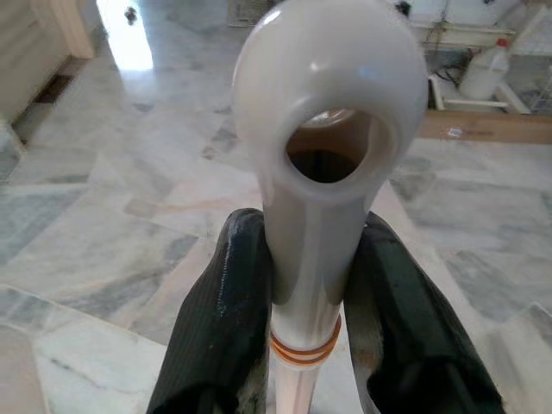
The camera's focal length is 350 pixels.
Of the surface at (368, 150) and the surface at (311, 353), is the latter farther from the camera? Answer in JSON. -> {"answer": true}
What's the 3D distance the surface at (368, 150) to the surface at (83, 305)? Measure in cm. Answer in JSON. -> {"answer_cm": 97.8}
What is the distance between the camera and the surface at (495, 251)? Measure in cm. Answer in JSON. -> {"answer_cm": 105.6}
